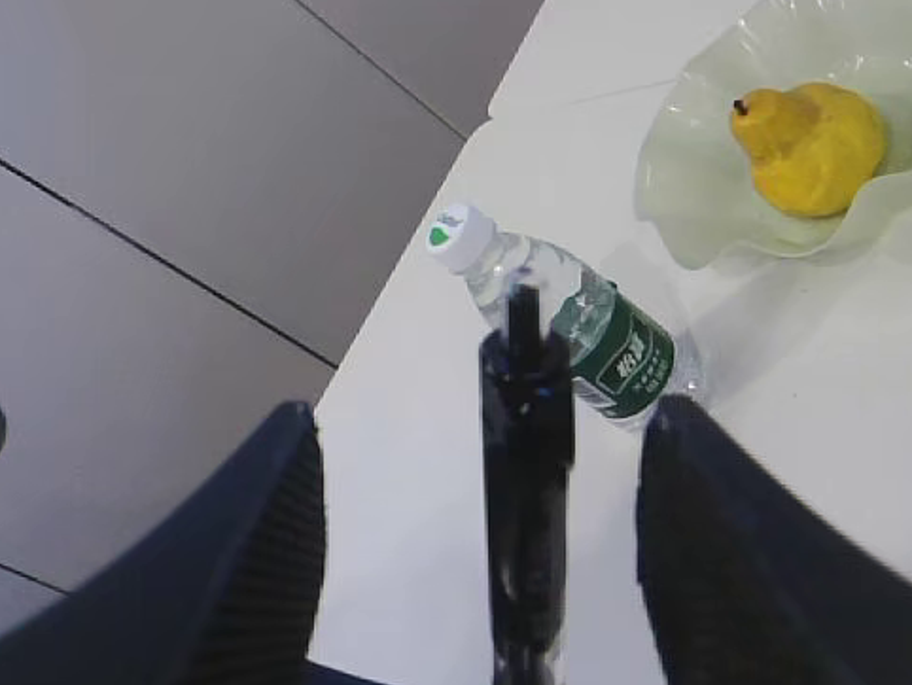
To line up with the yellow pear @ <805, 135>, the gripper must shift right.
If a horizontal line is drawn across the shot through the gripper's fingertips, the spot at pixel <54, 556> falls below it.
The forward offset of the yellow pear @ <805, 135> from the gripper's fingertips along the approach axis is 0.365 m.
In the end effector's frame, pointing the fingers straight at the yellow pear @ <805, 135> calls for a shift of 0.182 m to the right and 0.085 m down.
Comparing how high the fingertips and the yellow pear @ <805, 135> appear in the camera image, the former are lower.
